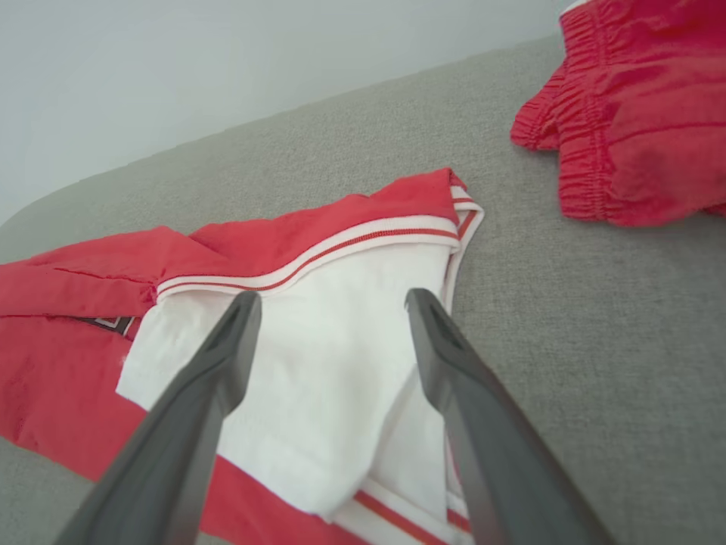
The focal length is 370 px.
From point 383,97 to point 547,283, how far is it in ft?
0.722

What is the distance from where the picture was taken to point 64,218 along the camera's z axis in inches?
15.22

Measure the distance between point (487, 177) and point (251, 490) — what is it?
0.630 feet

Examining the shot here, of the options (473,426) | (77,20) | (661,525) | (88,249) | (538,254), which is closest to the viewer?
(473,426)

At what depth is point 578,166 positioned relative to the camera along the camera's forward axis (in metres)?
0.165

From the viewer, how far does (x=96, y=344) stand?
214 mm

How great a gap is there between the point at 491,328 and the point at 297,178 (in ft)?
0.585

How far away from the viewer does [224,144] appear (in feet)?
1.190

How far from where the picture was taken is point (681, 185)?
0.129 m

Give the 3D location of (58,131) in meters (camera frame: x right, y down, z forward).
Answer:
(-0.494, -0.231, 0.542)

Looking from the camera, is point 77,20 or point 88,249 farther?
point 77,20

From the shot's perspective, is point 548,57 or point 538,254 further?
point 548,57

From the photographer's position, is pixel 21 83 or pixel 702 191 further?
pixel 21 83

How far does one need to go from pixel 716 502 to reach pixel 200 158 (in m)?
0.407

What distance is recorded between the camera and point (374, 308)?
16.5cm

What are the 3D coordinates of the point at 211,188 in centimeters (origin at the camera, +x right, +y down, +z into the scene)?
(-13.0, -7.3, 30.9)

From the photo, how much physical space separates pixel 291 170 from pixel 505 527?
0.265 metres

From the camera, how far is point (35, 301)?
0.732ft

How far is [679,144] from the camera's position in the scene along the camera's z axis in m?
0.125

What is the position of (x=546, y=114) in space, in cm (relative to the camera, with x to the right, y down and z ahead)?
(9.2, -7.9, 19.4)

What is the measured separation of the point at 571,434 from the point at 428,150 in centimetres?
17.7

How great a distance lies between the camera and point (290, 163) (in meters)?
0.290

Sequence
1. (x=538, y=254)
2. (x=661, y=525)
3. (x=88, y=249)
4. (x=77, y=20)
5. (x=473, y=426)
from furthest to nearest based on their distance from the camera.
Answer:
(x=77, y=20), (x=88, y=249), (x=538, y=254), (x=661, y=525), (x=473, y=426)
